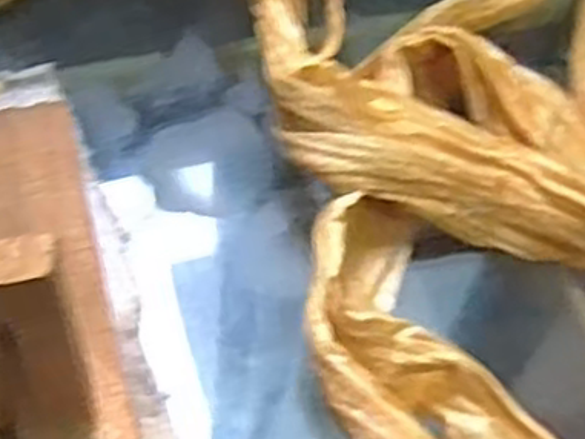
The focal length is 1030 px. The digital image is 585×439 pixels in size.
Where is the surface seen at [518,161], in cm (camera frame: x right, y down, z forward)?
(10.0, -2.5, 48.4)

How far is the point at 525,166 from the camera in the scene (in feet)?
1.58

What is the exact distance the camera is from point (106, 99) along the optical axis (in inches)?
21.08

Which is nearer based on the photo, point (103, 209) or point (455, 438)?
point (455, 438)

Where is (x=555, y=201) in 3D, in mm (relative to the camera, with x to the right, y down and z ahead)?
(114, -7, 474)

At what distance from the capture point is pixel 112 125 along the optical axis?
52.2 cm

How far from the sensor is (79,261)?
0.45m

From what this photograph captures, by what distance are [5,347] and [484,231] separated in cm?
24.0

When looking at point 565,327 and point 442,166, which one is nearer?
point 442,166

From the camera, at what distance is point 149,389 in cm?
42.9

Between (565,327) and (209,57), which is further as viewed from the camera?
(565,327)

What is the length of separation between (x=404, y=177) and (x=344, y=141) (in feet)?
0.10

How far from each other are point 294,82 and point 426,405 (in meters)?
0.15

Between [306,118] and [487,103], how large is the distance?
100 millimetres

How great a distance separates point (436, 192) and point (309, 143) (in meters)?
0.06

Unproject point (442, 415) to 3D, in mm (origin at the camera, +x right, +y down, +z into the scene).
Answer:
(59, 77, 414)

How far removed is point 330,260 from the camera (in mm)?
432

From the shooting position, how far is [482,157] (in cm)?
48.4

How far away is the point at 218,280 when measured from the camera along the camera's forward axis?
0.48 meters

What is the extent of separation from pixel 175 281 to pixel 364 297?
0.282 feet

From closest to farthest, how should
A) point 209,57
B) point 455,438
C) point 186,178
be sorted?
point 455,438 < point 186,178 < point 209,57

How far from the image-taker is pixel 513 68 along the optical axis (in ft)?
1.68

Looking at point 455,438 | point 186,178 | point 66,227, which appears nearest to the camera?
point 455,438
